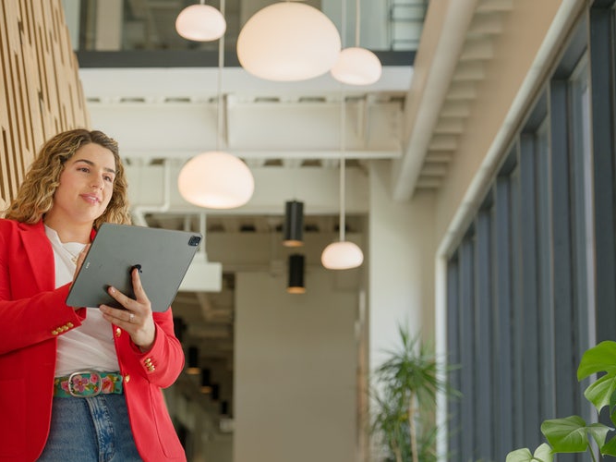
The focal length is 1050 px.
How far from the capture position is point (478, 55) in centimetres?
646

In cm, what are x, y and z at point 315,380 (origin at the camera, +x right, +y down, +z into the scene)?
(9, 190, 1331)

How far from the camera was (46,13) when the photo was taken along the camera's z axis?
13.2 feet

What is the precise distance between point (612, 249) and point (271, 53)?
4.93 ft

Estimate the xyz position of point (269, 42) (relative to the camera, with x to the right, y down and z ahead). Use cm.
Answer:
(-14, -68, 379)

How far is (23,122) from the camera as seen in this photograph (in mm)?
3350

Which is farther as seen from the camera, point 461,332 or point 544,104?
point 461,332

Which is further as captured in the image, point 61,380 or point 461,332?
point 461,332

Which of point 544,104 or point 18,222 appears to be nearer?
point 18,222

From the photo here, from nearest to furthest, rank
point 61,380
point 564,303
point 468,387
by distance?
point 61,380
point 564,303
point 468,387

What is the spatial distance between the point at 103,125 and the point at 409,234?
304cm

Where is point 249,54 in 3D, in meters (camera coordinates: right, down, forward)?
(-0.21, -0.65, 3.85)

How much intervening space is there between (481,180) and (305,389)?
6.67 metres

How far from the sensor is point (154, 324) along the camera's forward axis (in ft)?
7.36

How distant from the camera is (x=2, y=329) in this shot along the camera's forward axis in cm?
214

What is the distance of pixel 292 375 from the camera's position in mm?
13335

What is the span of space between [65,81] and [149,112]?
470cm

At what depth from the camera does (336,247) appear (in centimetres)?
730

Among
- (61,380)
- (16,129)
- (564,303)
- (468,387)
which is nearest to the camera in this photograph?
(61,380)

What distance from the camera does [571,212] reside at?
4.86 metres

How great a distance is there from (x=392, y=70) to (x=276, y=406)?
657 cm

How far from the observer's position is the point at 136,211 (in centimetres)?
1003

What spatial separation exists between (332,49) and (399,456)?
5.09 metres
